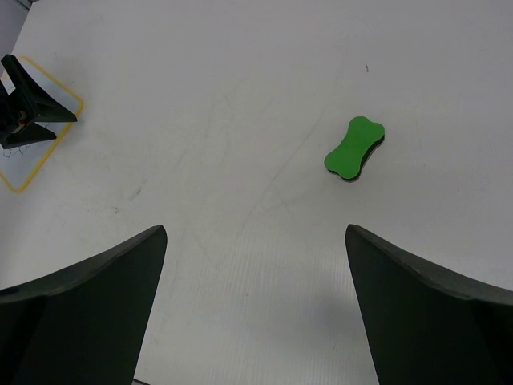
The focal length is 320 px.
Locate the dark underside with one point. (368, 154)
